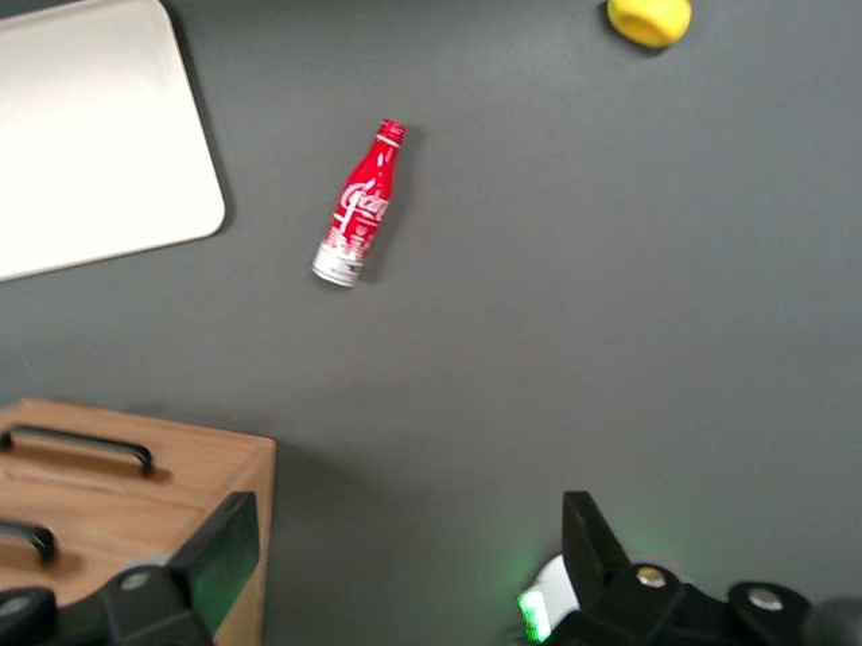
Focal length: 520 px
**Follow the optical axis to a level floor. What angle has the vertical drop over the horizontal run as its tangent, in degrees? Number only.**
76

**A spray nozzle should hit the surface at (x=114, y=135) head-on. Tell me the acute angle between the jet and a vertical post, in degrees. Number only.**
0

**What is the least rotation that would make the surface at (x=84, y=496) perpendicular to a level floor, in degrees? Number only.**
1

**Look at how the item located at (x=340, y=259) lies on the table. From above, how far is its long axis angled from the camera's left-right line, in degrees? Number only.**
65

